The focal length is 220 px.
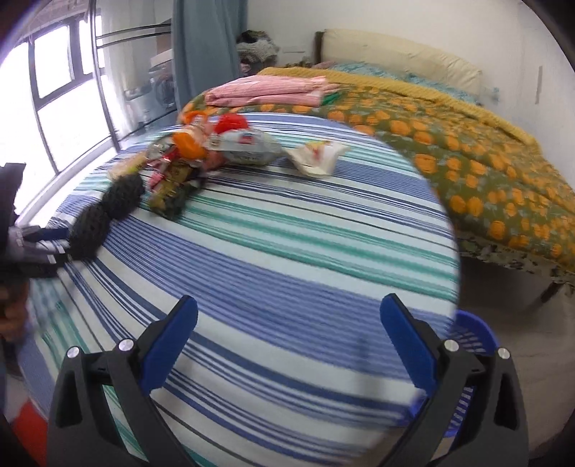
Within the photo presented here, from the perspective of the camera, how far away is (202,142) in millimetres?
216

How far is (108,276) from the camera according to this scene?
157 mm

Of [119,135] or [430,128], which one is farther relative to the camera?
[119,135]

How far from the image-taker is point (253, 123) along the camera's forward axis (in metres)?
0.43

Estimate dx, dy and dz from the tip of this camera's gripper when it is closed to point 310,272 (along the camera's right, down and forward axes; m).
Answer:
(0.017, -0.011, 0.034)

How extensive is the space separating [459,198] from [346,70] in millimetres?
1708

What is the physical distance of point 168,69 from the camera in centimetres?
161.2

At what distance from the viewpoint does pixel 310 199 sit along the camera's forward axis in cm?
22.6

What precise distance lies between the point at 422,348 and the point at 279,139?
36.3 centimetres

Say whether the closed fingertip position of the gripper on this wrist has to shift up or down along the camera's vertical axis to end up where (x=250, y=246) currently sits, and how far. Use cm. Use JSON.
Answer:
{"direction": "up", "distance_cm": 2.9}

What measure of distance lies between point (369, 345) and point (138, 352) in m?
0.13

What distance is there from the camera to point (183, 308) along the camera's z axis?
0.316 feet

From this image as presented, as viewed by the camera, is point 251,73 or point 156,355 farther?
point 251,73

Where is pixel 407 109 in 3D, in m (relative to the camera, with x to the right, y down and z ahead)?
(0.399, -0.428, 0.560)

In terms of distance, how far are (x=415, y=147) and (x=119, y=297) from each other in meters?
0.55

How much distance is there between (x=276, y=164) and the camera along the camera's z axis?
283 mm

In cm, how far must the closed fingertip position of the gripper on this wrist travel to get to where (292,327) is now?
2.1

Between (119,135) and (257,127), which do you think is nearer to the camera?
(257,127)

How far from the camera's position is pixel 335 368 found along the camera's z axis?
113 millimetres

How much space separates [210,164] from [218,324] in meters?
0.21

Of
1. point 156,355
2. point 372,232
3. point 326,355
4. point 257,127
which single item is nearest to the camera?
point 156,355

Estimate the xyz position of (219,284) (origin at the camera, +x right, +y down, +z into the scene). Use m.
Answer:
(-0.050, 0.034, 0.156)

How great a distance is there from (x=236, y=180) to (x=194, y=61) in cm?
175.1

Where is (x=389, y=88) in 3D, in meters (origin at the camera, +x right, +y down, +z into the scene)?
(0.513, -0.753, 0.831)

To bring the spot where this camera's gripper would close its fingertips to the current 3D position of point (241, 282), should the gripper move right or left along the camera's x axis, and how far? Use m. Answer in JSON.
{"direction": "left", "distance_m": 0.034}

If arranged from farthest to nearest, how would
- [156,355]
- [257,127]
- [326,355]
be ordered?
[257,127] → [326,355] → [156,355]

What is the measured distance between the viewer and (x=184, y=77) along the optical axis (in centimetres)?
126.5
